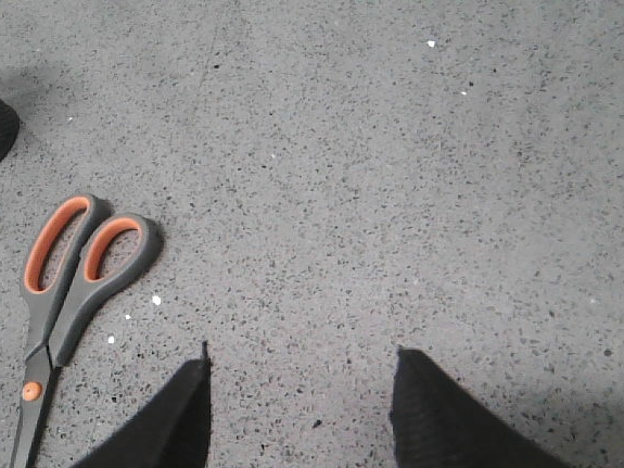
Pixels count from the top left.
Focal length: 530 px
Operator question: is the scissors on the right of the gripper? no
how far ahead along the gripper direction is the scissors 17 centimetres ahead.
